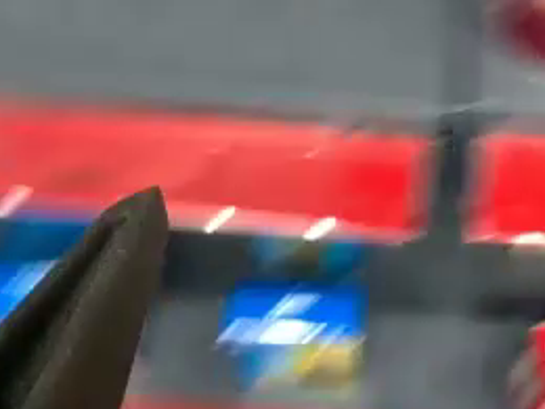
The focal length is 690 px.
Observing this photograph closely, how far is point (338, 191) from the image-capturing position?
0.785 ft

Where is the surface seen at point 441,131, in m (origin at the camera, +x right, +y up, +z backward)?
(0.058, 0.025, -0.230)

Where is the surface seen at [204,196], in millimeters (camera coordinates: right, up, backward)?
(-23, 3, -252)

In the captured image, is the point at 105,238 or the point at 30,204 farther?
the point at 30,204

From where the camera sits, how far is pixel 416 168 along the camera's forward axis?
22.9 centimetres

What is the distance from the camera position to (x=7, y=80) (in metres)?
0.26

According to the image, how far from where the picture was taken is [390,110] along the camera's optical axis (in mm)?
233

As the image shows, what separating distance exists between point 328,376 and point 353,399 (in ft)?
0.17

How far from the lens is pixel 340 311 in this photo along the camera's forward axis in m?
0.48

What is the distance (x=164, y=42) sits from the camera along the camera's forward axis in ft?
0.85

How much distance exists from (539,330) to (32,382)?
0.45 meters

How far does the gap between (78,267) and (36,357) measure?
1.6 cm

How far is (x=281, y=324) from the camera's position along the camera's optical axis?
1.568ft

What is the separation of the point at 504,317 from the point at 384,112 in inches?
15.86

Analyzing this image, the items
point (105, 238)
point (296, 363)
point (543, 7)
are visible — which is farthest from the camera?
point (296, 363)

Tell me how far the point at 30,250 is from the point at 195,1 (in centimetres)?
33.3

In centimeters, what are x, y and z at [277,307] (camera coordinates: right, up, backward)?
(0.5, -7.3, -48.4)

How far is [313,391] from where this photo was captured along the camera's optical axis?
558 millimetres

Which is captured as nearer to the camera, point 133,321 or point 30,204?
point 133,321

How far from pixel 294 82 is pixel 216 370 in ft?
1.25

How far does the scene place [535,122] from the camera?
0.22m

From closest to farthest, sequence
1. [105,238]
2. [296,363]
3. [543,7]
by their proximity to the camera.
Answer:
[105,238], [543,7], [296,363]

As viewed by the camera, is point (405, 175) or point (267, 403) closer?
point (405, 175)
